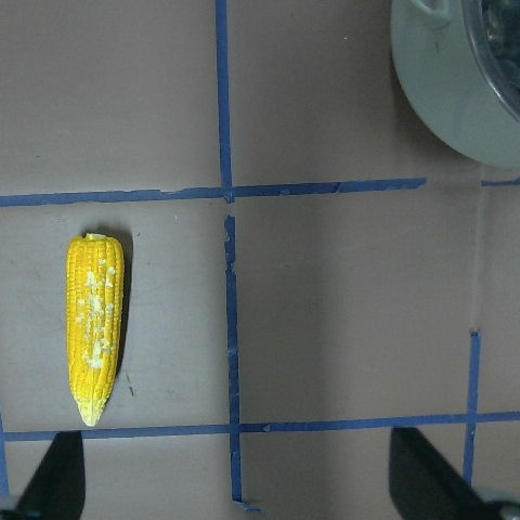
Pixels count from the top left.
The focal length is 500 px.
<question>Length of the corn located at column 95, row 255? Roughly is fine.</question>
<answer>18 cm</answer>
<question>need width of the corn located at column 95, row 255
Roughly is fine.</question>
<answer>5 cm</answer>
